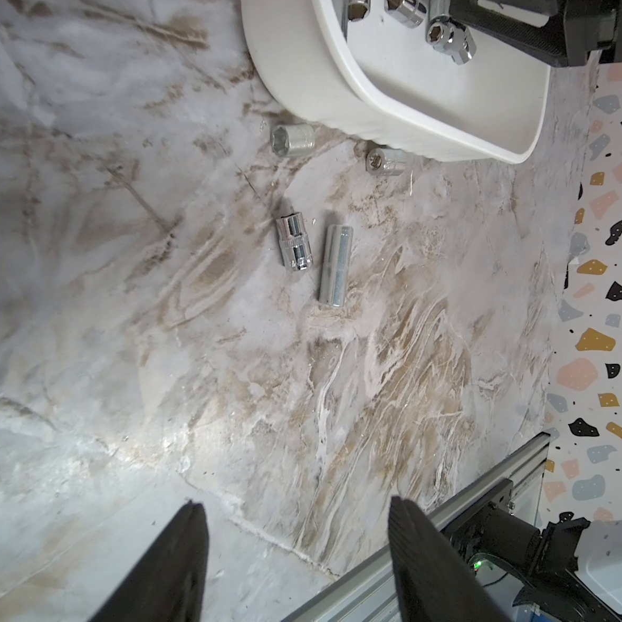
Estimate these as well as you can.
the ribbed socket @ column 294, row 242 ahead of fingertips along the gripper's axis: 13.1 cm
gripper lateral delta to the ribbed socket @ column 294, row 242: 0.3 cm to the left
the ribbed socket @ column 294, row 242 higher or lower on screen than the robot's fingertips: higher
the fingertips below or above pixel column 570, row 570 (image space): above
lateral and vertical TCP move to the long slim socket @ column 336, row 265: 2.2 cm to the right / 1.6 cm up
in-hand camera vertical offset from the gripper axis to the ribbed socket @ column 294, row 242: 3.4 cm up
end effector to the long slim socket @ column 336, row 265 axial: 14.8 cm
